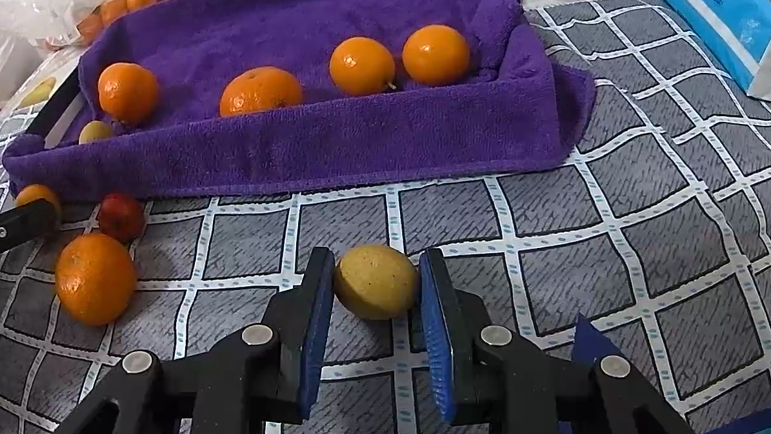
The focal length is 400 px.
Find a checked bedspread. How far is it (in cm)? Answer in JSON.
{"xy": [660, 210], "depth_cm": 12.7}
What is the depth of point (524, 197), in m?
0.15
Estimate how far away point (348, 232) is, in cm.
15.5
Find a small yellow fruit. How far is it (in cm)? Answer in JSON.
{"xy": [376, 281], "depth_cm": 10.7}
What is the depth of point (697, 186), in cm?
12.4
